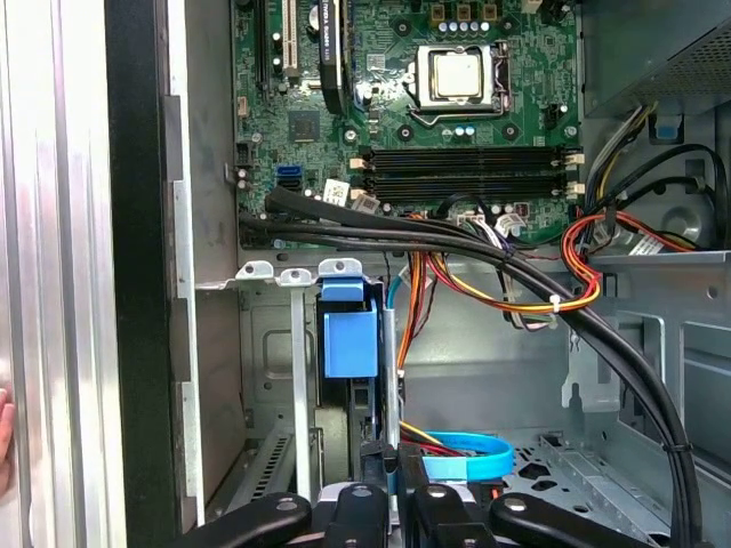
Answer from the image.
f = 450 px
Which of these two is further from the camera: the surface at (209, 389), the surface at (298, 438)? Answer in JSON. -> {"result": "surface at (209, 389)"}
the surface at (703, 438) further than 120 mm from cam
Answer in JSON. -> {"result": true}
Find the distance between the surface at (705, 317) and the camera. Give it in millimeters. Answer in JSON. -> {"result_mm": 209}
How far from the camera would you say the surface at (629, 518) is (millimeters)? Answer in JSON. -> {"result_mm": 223}
